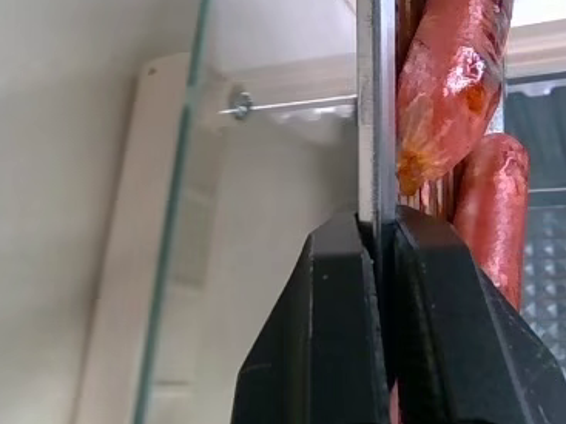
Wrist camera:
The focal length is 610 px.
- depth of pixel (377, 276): 82 mm
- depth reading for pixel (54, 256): 165 mm
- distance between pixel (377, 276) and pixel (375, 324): 17 mm
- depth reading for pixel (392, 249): 85 mm
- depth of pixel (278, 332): 68 mm
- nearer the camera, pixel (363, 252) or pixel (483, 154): pixel (363, 252)
